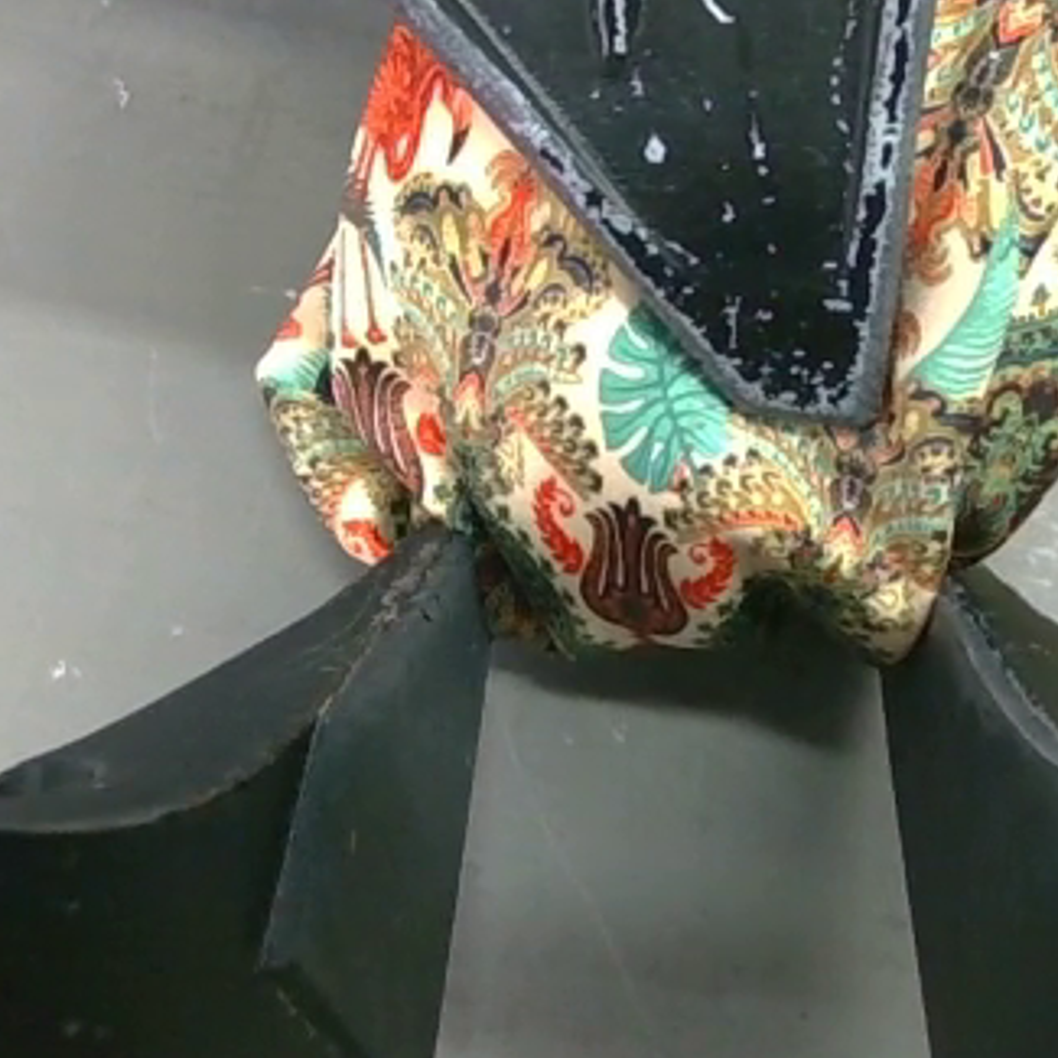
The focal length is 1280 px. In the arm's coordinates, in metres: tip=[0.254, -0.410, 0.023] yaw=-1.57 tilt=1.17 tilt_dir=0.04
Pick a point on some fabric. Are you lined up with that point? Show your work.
Fabric: pixel (470, 372)
Spot straight below the gripper: (679, 540)
Gap right in the picture ≈ -0.016 m
Gap up in the picture ≈ 0.010 m
Picture right, in the arm's axes = (cos(yaw), sin(yaw)) = (cos(-1.57), sin(-1.57)) = (0.001, -1.000)
Picture up, in the arm's axes = (-sin(yaw), cos(yaw)) = (1.000, 0.001)
Move = gap right × picture right + gap up × picture up = -0.016 × (0.001, -1.000) + 0.010 × (1.000, 0.001) = (0.010, 0.016) m
Target = tip + move = (0.254, -0.410) + (0.010, 0.016) = (0.264, -0.394) m
Length of the move = √(0.010² + 0.016²) = 0.019 m
Lined up (within 0.02 m)? 0.019 < 0.02, so yes
